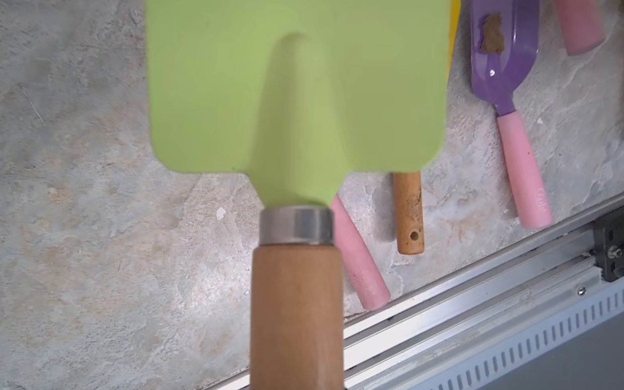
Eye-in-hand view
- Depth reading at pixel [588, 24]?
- 0.295 metres
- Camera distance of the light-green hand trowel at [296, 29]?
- 0.081 metres
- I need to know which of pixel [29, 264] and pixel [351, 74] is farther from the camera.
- pixel [29, 264]
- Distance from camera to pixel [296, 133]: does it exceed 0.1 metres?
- no
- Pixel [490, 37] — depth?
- 0.287 metres
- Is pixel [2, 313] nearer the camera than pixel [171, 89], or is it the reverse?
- pixel [171, 89]
